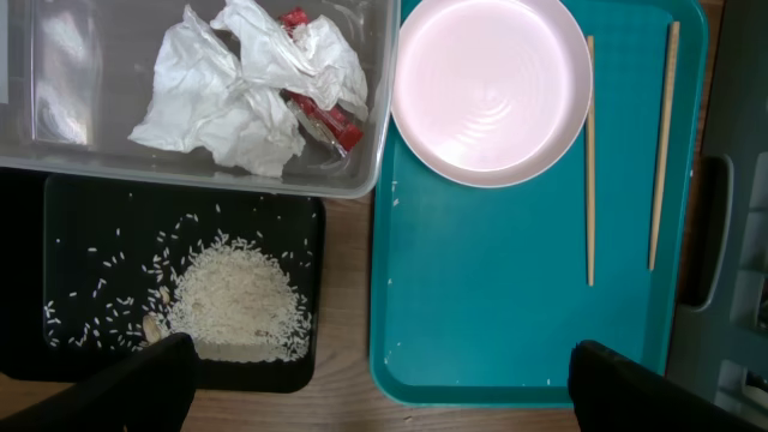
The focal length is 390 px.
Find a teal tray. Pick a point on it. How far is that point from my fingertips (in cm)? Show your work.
Where the fingertips would meet: pixel (382, 355), depth ~ 9.5 cm
Teal tray: pixel (486, 306), depth ~ 39.3 cm
Ahead = object depth - fingertip depth = 39.3 - 9.5 = 29.8 cm
Right of the fingertips ~ 10.2 cm
Down from the fingertips ~ 5.6 cm
Total distance = sqrt(ahead**2 + right**2 + down**2) = sqrt(29.8**2 + 10.2**2 + 5.6**2) = 32.0 cm
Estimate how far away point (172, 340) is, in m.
0.086
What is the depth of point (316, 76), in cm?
32.3
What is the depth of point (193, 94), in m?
0.337
